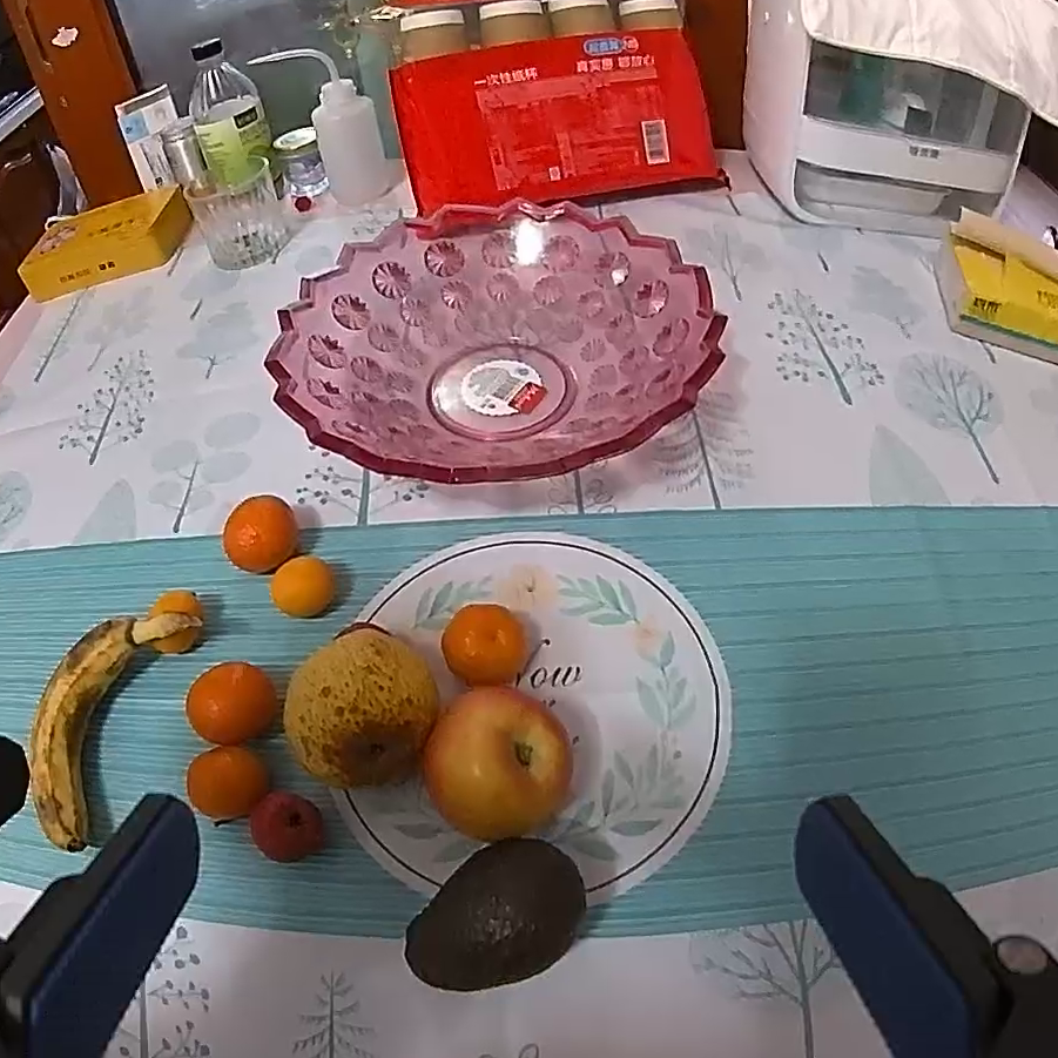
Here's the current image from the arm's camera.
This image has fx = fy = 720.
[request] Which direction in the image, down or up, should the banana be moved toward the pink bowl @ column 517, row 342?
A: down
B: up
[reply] B
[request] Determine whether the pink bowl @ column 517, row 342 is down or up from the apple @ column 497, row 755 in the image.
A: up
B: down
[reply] A
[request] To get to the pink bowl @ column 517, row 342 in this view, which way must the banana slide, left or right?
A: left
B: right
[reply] B
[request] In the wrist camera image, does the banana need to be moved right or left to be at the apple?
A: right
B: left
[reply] A
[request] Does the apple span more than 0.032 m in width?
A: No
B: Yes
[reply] B
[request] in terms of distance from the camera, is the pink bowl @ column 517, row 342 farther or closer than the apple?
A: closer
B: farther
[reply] B
